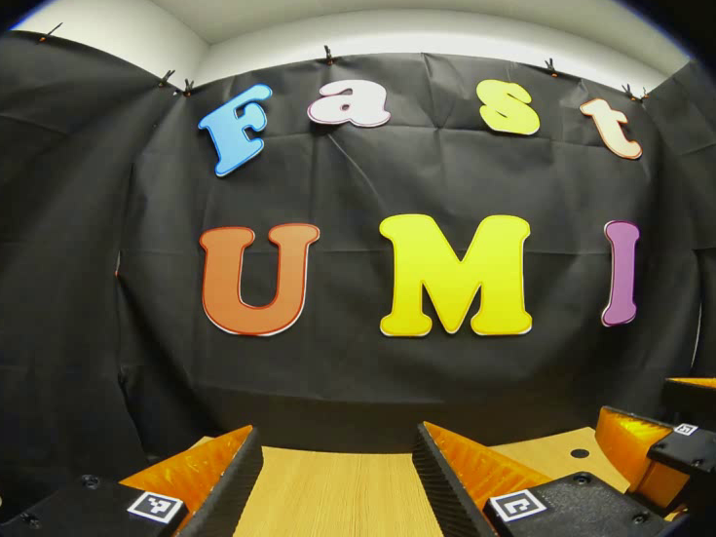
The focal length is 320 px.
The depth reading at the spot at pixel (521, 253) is 66 centimeters.
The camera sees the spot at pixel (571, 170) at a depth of 70 centimeters.
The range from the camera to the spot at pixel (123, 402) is 54 centimeters.
